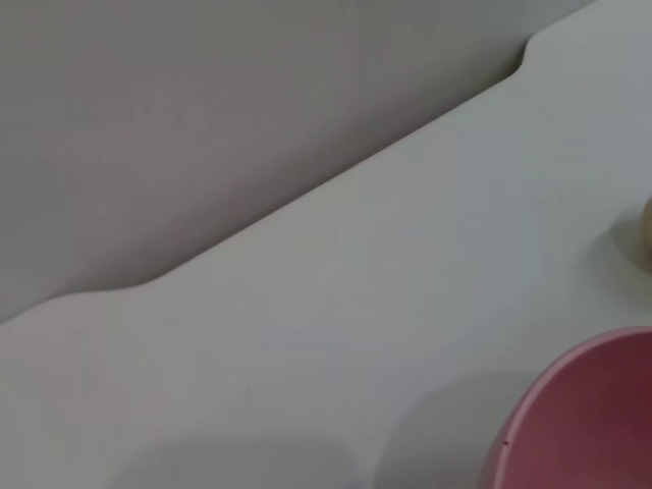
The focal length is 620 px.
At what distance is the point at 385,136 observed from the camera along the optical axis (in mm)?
447

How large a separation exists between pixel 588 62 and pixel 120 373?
39.8cm

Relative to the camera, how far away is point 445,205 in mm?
382

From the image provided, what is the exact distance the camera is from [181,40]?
0.29 metres

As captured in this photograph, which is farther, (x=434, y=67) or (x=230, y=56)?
(x=434, y=67)

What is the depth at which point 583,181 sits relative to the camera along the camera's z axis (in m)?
0.39

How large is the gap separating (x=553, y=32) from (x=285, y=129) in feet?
0.86

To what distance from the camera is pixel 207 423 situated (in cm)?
29.4

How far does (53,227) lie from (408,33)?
0.24 meters

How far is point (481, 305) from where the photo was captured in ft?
1.10

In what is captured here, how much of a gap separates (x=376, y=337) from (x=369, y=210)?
9.0 centimetres

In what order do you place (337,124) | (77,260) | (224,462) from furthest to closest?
1. (337,124)
2. (77,260)
3. (224,462)

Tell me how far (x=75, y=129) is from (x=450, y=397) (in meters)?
0.22

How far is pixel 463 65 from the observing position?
45.8 cm

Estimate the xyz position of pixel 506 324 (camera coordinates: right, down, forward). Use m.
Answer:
(0.099, 0.041, 0.328)

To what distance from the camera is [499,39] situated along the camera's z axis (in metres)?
0.47

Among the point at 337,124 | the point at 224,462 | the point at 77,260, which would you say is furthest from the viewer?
the point at 337,124

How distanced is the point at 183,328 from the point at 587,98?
32.4 cm

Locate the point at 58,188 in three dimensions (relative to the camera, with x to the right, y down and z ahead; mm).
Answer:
(-124, -28, 299)

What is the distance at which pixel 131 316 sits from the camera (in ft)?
1.09

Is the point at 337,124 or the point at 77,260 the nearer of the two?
the point at 77,260

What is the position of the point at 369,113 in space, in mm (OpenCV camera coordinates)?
(34, -90, 419)
